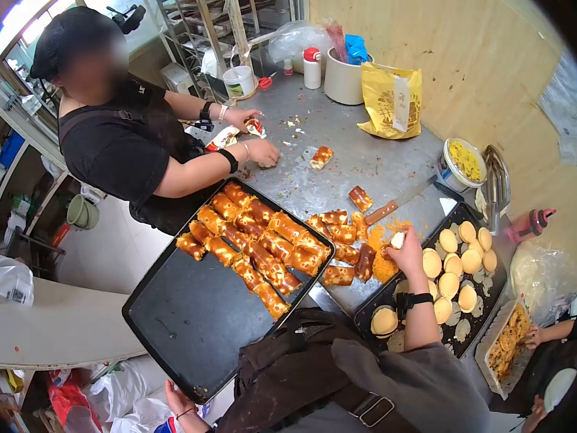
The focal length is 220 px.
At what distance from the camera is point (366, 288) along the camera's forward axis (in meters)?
0.58

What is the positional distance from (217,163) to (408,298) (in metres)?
0.57

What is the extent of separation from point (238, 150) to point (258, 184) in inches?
6.04

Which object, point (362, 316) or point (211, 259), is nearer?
point (362, 316)

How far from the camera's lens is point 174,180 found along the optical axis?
0.47 metres

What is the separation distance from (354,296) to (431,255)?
0.27 meters

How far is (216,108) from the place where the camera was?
2.202 feet

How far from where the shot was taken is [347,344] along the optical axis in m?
0.32

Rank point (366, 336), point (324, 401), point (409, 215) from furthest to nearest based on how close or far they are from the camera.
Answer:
point (409, 215)
point (366, 336)
point (324, 401)

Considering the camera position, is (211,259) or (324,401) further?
(211,259)

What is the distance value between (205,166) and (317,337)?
0.47 metres

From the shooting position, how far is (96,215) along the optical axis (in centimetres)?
149.0

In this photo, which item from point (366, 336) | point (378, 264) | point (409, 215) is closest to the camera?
point (366, 336)

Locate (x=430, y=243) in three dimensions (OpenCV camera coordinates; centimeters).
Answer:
(44.5, 8.0, 58.8)

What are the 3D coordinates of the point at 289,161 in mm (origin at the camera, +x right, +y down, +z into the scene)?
(5, -184, 731)

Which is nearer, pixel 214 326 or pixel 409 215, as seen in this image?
pixel 214 326

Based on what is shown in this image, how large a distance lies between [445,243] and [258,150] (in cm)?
65.9

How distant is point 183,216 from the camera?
2.213 ft

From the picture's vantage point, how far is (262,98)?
0.86 metres

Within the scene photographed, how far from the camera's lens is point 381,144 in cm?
74.5

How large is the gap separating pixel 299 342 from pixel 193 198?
0.52 m

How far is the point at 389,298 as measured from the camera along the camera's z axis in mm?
544

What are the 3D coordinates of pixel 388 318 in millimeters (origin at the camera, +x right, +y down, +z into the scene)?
(269, 265, 501)
